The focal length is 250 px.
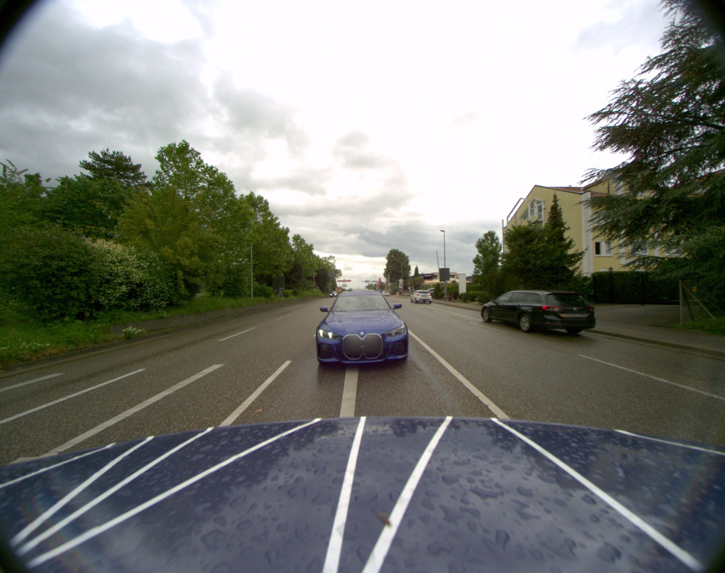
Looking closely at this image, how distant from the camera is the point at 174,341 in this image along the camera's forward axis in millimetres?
9474

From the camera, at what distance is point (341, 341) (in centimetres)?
453

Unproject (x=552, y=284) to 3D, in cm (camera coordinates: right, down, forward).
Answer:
(1240, -31, 1675)

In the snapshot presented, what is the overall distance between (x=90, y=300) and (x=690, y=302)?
2098 centimetres

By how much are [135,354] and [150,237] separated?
712 cm

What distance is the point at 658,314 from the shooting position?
11.6m

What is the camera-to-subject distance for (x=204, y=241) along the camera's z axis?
43.5 feet

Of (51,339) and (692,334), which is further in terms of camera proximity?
(692,334)

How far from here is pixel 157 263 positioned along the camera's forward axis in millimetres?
11513

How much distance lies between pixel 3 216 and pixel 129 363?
24.2 meters

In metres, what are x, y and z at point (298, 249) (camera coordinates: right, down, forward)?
(-11.65, -7.15, 45.39)

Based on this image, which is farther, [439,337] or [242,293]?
[242,293]

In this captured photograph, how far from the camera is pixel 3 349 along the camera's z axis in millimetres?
6331

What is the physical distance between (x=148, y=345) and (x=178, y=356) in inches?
119

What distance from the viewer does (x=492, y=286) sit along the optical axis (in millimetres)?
19481

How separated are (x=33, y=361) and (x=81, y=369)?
1437mm

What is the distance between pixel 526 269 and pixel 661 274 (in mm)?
6647

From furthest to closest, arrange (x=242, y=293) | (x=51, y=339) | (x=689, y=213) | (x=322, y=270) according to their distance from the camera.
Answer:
1. (x=322, y=270)
2. (x=242, y=293)
3. (x=689, y=213)
4. (x=51, y=339)

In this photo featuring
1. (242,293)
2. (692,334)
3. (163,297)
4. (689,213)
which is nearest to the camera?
(692,334)

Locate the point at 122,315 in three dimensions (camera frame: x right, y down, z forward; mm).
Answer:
(-9153, 998, 9634)

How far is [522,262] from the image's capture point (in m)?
16.9

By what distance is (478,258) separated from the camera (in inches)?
1797

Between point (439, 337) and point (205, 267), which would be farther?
point (205, 267)
